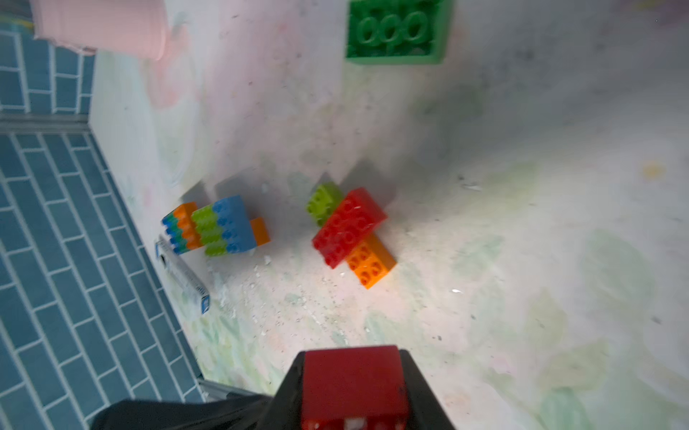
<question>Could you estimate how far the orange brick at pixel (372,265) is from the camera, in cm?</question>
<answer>21 cm</answer>
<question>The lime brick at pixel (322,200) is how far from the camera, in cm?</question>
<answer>22 cm</answer>
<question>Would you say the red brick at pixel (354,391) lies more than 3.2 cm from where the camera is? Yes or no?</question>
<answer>yes</answer>
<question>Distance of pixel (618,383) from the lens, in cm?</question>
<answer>15 cm</answer>
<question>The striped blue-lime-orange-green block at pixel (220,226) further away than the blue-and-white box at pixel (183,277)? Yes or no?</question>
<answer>no</answer>
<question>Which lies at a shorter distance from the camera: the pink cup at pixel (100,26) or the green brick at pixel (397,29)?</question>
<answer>the green brick</answer>
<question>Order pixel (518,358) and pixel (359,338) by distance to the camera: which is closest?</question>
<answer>pixel (518,358)</answer>
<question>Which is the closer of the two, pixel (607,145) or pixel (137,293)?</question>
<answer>pixel (607,145)</answer>
